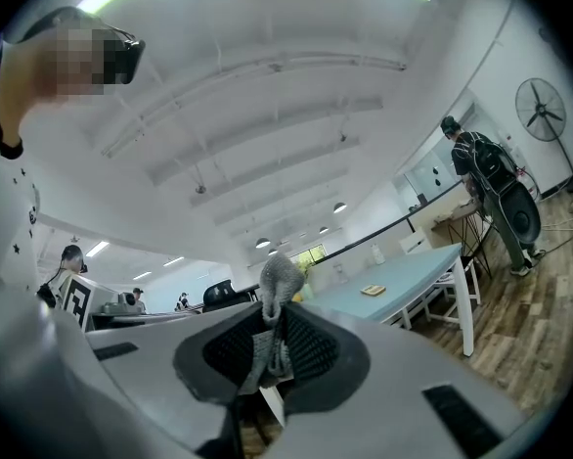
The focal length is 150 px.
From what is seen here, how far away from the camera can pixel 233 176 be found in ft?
11.697

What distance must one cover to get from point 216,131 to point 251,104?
2.568 feet

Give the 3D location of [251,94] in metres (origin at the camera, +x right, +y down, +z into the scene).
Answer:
(-0.530, -2.166, 1.823)

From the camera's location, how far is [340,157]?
4580 millimetres

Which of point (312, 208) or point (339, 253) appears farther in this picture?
point (312, 208)

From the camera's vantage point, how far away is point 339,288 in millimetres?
1067

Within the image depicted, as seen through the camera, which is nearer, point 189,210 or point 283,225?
point 189,210

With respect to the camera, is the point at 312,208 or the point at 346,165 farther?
the point at 312,208

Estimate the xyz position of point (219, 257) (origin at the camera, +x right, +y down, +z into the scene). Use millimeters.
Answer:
(-2221, 955, 4592)

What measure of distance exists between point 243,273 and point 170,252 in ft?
13.590

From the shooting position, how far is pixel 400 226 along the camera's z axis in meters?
1.389

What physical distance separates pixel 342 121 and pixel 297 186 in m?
2.683

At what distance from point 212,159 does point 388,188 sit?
17.159 feet

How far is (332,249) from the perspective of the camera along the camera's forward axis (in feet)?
24.388

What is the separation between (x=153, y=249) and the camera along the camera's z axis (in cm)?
210.4

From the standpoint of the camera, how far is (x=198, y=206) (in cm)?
361.3

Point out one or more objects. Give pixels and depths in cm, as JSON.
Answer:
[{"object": "grey knitted cloth", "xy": [277, 280], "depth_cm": 10.5}, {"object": "calculator", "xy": [374, 290], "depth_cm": 66.1}]

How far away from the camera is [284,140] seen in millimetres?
3150
